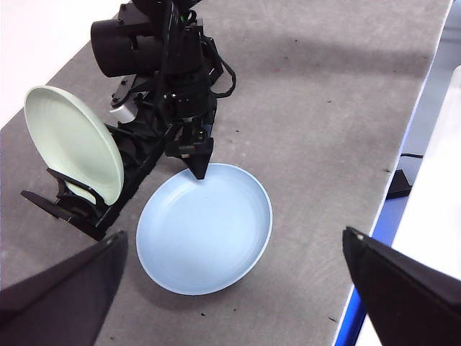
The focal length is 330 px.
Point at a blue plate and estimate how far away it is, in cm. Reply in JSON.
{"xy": [205, 231], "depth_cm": 48.1}
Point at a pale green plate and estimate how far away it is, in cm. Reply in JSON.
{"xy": [73, 140], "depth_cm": 51.8}
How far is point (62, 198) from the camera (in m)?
0.545
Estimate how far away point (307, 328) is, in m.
0.386
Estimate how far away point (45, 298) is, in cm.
8.2
